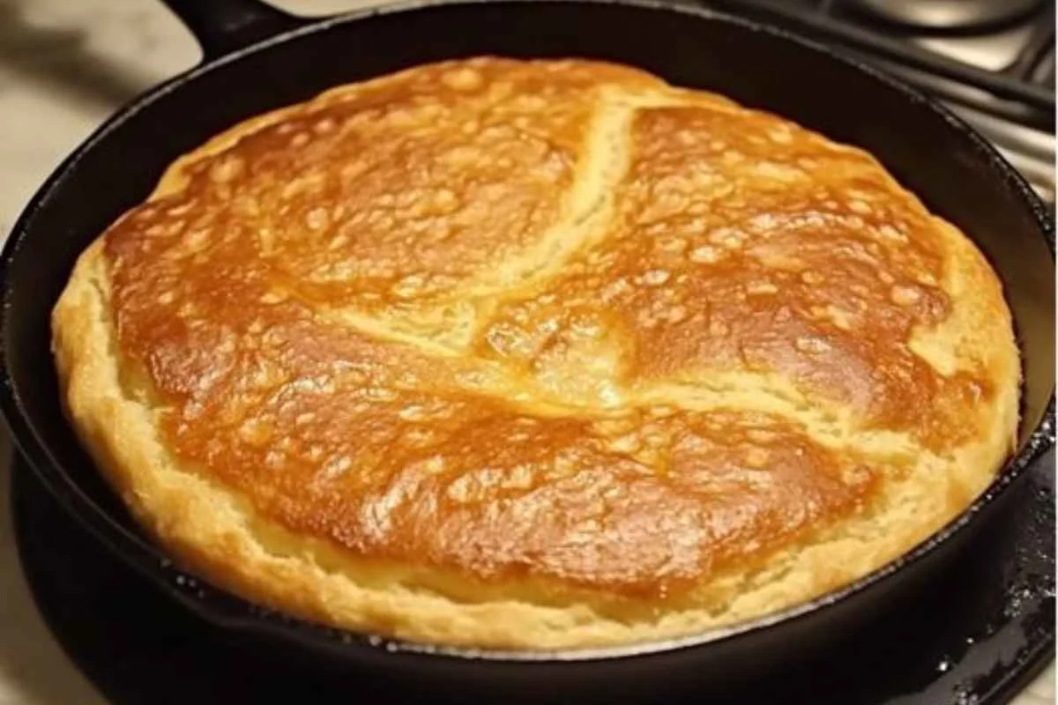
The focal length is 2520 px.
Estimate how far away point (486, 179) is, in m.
0.675
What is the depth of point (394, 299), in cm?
63.9
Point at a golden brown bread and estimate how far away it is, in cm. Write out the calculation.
Location: (534, 361)
Edges: (60, 347), (1016, 369)
Size in pixels = sqrt((1016 - 60)^2 + (369 - 347)^2) = 956 px
Physical size ≈ 23.5 cm
Depth = focal length * physical size / size in pixels = 2520 * 23.5 / 956 = 61.9 cm
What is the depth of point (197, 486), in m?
0.598
